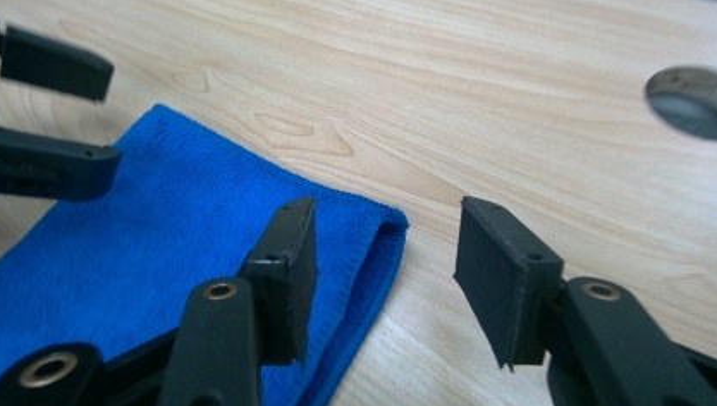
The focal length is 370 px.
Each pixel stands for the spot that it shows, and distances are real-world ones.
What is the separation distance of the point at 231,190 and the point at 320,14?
14.0 cm

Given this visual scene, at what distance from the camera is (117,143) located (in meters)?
0.178

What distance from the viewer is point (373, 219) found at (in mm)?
146

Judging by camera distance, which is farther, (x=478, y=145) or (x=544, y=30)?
(x=544, y=30)

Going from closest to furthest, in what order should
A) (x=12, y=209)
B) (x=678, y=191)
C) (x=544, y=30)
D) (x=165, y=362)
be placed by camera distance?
(x=165, y=362) → (x=678, y=191) → (x=12, y=209) → (x=544, y=30)

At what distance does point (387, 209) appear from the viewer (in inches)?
5.84

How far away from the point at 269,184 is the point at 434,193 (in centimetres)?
7.5

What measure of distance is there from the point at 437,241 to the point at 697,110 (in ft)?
0.466

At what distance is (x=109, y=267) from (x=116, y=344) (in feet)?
0.129

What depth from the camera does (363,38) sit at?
0.739 ft

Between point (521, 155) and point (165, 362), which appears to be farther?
point (521, 155)

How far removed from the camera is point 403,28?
0.227m

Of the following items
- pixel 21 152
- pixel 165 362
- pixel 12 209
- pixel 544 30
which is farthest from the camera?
pixel 544 30

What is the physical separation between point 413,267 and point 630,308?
9.0 cm

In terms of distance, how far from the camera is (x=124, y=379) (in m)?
0.060

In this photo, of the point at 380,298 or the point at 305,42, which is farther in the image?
the point at 305,42

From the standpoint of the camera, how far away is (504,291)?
7.8 cm

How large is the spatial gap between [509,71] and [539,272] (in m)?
0.161

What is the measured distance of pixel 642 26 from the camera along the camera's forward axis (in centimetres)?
20.8

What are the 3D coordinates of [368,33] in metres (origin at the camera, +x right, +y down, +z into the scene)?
(0.006, -0.103, 0.227)

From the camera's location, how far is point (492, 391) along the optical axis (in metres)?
0.125

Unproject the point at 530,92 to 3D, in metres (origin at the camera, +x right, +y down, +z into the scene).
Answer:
(0.088, -0.057, 0.191)

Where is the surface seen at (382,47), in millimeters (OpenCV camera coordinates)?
(14, -92, 219)
